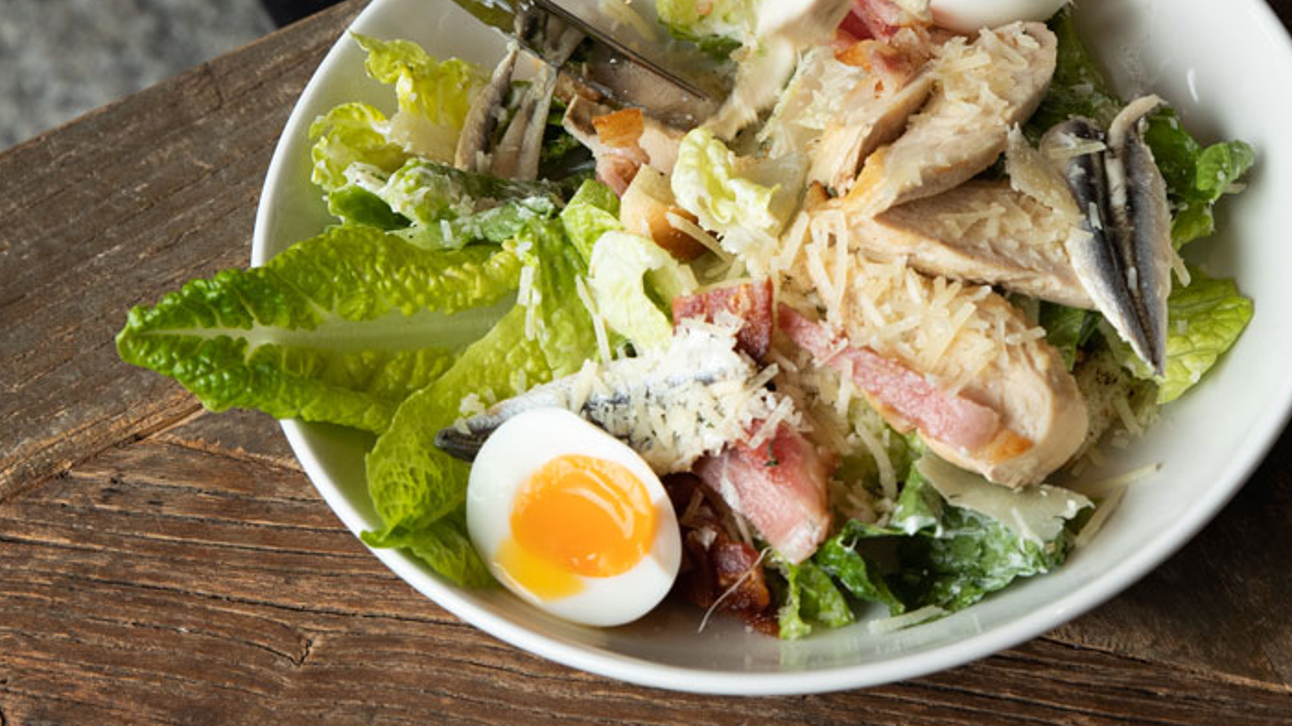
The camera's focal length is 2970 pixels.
Query: What is the depth value of the soft boiled egg half at 572,520 (inches)? Digits only.
Result: 27.2
Query: The white ceramic bowl at 1128,30 to the soft boiled egg half at 572,520, how far (inches)? Digits only.
Result: 8.0
Query: Which is further off, the point at 588,498 or the white ceramic bowl at 1128,30?
Result: white ceramic bowl at 1128,30
Query: Depth estimate for the romaine lettuce leaf at 323,327, please. I need it in inches. Digits only.
Result: 28.6
Query: Could you check if the point at 408,297 is closer to the camera than 10 inches? Yes or no?
Result: no
Query: How much distance separates the camera from the point at 666,336 (inches)? Digits only.
Result: 28.1
Query: How far is the romaine lettuce leaf at 323,327 to the point at 666,336 (inches)? Digits only.
Result: 3.4
Query: Quick one: depth of the point at 574,174 (inches)? Digits only.
Result: 30.9
